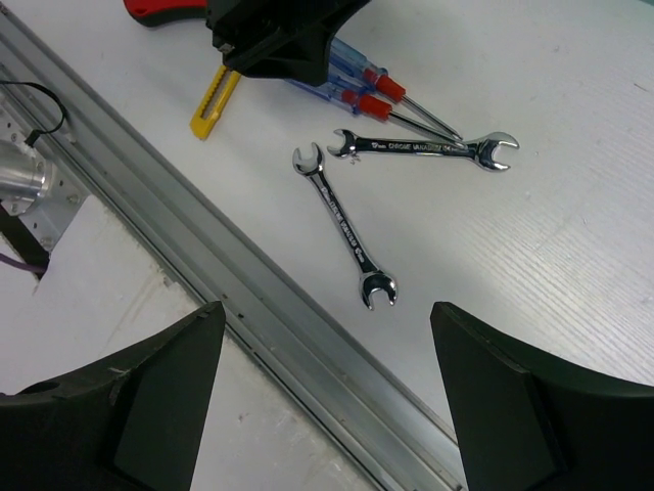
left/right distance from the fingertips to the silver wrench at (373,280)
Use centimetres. Right 3.6 centimetres.
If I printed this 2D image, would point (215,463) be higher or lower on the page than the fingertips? Lower.
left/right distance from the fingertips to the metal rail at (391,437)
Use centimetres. Right 5.1 centimetres.
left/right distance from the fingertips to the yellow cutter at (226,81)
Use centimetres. Left 9.7 centimetres.
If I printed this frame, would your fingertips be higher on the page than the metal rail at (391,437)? Yes.
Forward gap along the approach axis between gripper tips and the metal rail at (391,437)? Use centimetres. ~2.1 centimetres.
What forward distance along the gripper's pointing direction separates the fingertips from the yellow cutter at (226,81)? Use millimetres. ~293 millimetres.
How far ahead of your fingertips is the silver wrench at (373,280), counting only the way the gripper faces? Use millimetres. ~115 millimetres.
